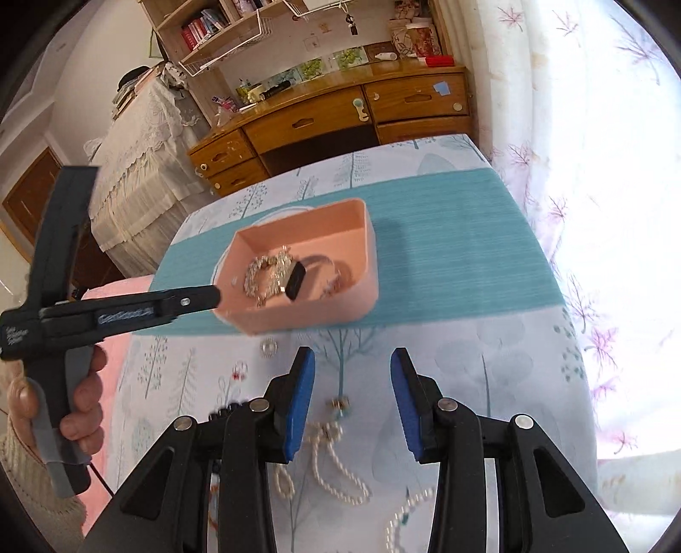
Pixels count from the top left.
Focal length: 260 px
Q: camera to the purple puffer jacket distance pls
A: This photo doesn't show any purple puffer jacket.
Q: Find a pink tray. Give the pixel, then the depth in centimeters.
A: (x=366, y=272), 21.9 cm
